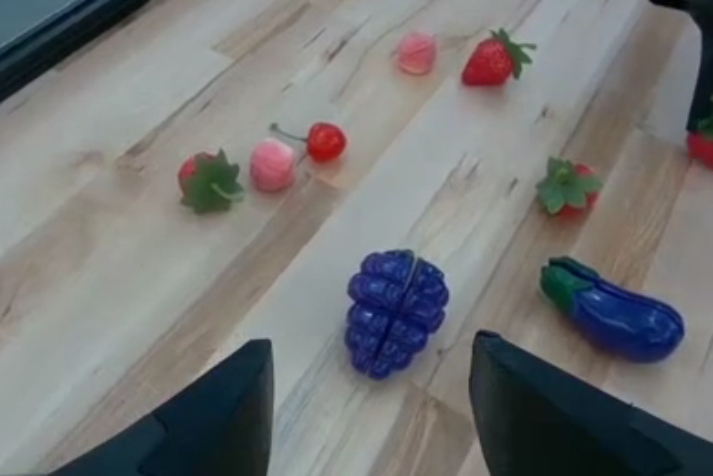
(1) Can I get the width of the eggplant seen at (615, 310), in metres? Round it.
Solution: About 0.03m.
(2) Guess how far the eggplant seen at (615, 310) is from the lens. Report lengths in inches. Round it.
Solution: About 12in.
